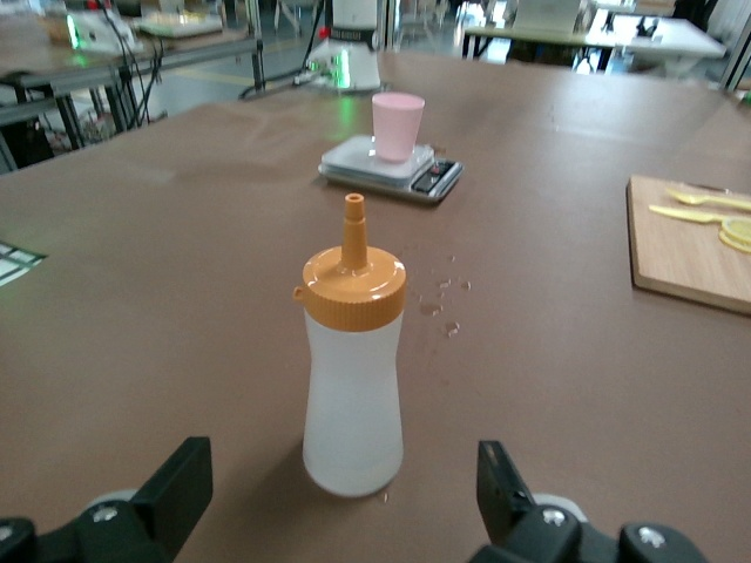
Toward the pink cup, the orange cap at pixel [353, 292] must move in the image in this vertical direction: up.
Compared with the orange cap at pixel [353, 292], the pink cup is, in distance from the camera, farther.
